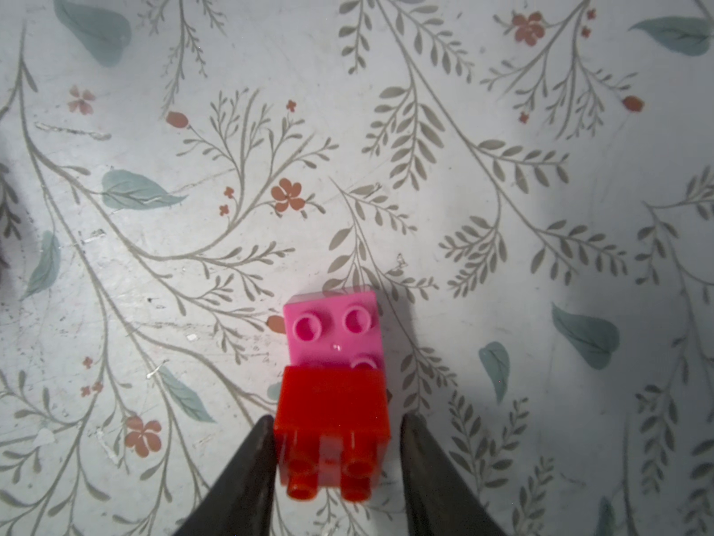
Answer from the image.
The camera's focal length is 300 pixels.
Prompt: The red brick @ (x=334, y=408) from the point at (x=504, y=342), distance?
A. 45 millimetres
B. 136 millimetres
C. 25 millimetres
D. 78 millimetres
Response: D. 78 millimetres

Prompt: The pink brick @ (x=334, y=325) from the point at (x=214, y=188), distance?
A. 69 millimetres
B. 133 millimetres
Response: A. 69 millimetres

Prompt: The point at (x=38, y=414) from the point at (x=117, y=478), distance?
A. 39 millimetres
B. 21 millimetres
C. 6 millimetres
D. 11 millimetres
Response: A. 39 millimetres

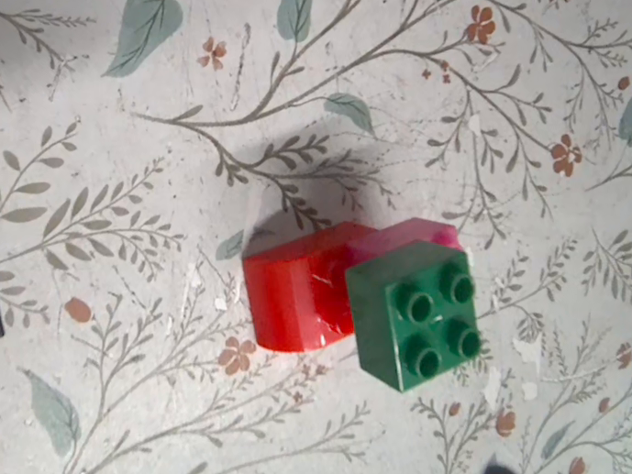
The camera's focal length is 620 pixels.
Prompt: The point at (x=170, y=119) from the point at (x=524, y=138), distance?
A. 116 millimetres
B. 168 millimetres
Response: B. 168 millimetres

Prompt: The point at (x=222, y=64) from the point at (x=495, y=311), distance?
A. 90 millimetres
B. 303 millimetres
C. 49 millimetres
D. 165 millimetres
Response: D. 165 millimetres

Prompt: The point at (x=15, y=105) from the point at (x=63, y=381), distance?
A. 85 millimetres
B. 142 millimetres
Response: A. 85 millimetres

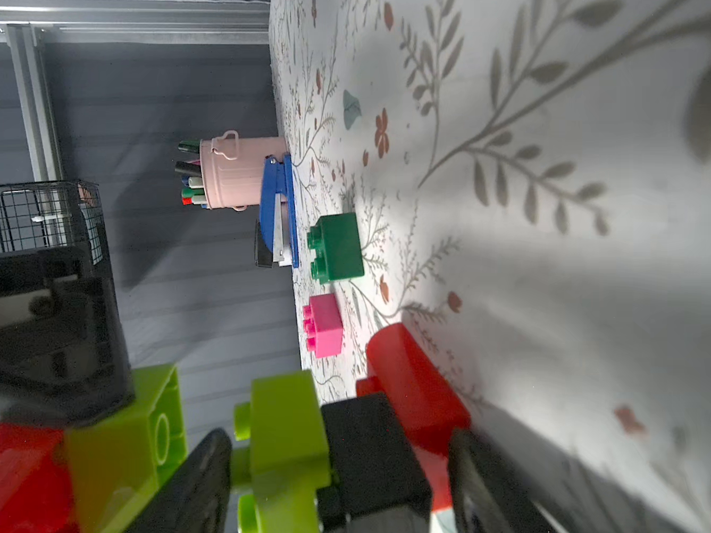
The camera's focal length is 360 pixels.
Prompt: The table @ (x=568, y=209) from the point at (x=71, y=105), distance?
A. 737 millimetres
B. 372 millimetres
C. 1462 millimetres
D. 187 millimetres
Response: A. 737 millimetres

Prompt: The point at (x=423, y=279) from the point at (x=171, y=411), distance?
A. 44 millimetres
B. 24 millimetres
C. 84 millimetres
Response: C. 84 millimetres

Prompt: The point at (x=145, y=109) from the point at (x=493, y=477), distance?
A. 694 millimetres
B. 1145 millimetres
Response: A. 694 millimetres

